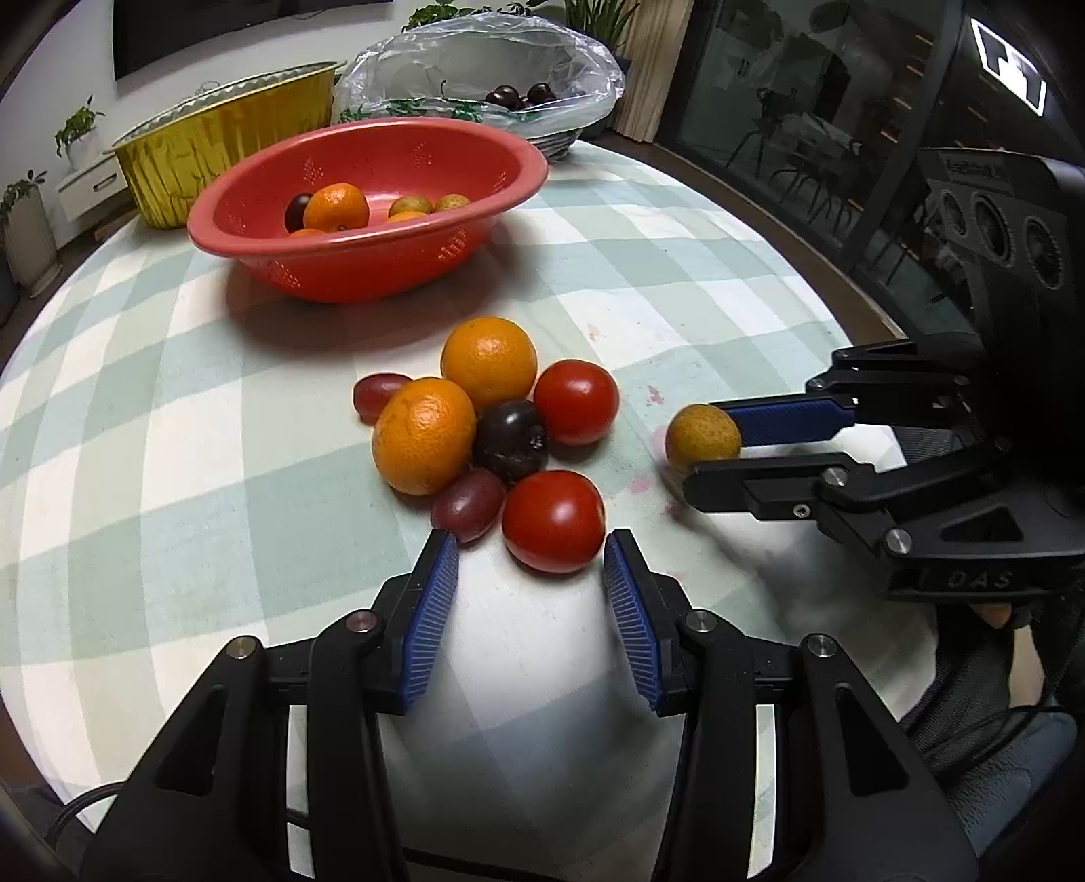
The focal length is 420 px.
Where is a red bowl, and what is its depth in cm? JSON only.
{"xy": [390, 157], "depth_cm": 24.0}
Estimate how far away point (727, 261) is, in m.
0.28
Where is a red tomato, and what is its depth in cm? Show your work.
Position in the image: (555, 519)
Opposite edges: (502, 521), (604, 521)
Apparent size = 604 - 502 = 102 px
Physical size ≈ 3.0 cm
Depth = focal length · physical size / apparent size = 420 · 3.0 / 102 = 12.4 cm
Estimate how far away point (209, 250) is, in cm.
12.1
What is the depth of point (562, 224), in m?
0.27
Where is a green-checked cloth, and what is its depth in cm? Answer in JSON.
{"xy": [194, 491], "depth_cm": 12.2}
